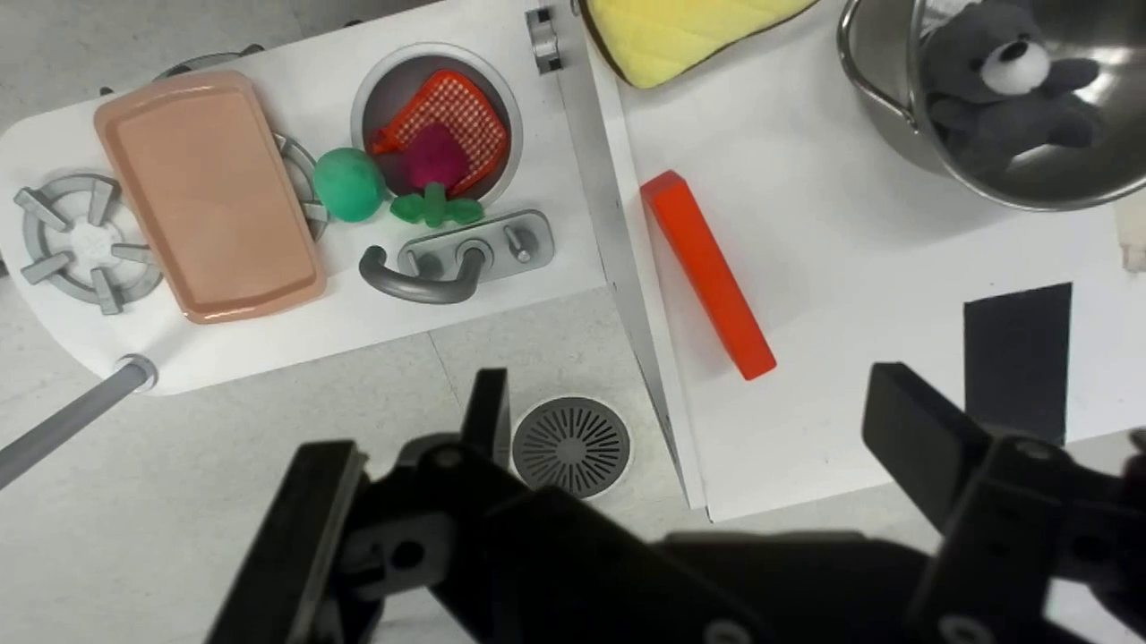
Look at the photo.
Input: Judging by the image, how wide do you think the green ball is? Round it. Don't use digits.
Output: Six centimetres.
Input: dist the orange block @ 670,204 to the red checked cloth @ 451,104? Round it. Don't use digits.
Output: Forty-six centimetres.
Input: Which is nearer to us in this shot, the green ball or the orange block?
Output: The orange block.
